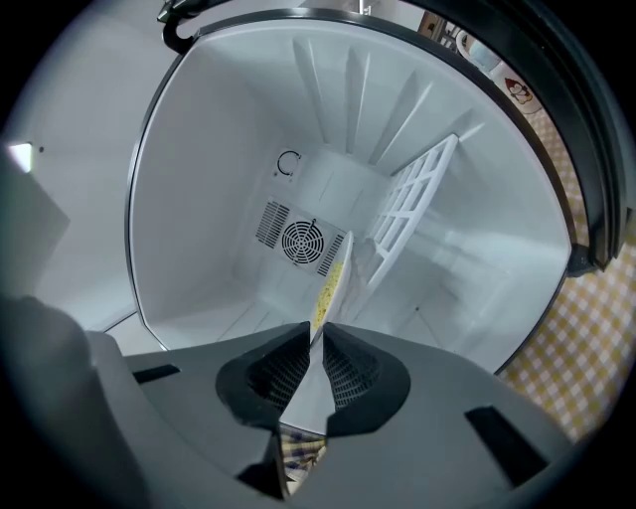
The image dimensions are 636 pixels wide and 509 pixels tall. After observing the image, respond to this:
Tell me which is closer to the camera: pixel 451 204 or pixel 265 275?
pixel 451 204

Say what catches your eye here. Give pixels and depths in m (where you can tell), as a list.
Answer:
- round fan grille [299,240]: 0.283 m
- food [324,289]
- shelf [412,205]
- plate [340,256]

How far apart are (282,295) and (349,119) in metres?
0.328

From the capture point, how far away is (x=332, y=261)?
0.283m

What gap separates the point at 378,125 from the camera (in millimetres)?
114

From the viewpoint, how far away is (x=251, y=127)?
0.170 meters

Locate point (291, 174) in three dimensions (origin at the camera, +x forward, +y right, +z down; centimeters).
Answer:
(25.5, -5.0, -14.2)

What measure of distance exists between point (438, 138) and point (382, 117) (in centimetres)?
5.2

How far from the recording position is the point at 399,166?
170 mm

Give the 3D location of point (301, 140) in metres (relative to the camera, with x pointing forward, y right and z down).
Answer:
(0.229, -0.030, -0.196)

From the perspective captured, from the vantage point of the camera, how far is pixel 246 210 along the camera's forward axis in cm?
27.7

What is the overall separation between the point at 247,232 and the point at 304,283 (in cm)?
16.1

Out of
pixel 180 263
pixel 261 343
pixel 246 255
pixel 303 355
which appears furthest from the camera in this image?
pixel 246 255

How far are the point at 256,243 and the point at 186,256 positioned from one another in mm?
138

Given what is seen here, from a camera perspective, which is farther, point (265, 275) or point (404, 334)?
point (265, 275)

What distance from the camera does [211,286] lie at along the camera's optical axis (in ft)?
0.881

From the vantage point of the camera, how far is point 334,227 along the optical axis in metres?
0.267

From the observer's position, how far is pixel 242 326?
0.818 feet
